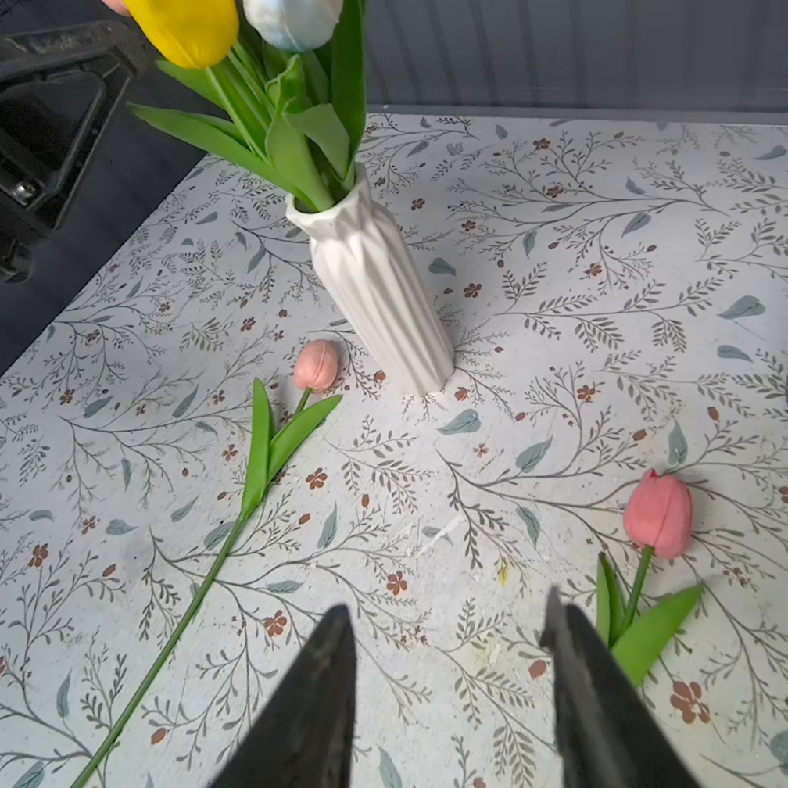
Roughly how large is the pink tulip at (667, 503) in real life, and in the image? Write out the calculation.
Physical size ~ 3.9 cm
Edge pixels: (647, 546), (679, 481)
Size in the image = sqrt((679 - 647)**2 + (546 - 481)**2) = 72 px
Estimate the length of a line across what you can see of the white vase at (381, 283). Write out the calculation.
Physical size ~ 5.5 cm
Edge pixels: (338, 307), (414, 266)
Size in the image = sqrt((414 - 338)**2 + (307 - 266)**2) = 86 px
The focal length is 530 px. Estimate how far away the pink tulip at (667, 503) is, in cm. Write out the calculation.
Depth = focal length * physical size / size in the image = 530 * 3.9 / 72 = 28.7 cm
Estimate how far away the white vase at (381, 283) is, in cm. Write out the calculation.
Depth = focal length * physical size / size in the image = 530 * 5.5 / 86 = 33.9 cm
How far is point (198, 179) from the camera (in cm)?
74.0
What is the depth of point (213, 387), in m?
0.504
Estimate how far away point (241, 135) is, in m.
0.250
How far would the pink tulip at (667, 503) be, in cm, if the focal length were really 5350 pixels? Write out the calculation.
Depth = focal length * physical size / size in the image = 5350 * 3.9 / 72 = 289.8 cm
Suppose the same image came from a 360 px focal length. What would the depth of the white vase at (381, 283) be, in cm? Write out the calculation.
Depth = focal length * physical size / size in the image = 360 * 5.5 / 86 = 23.0 cm
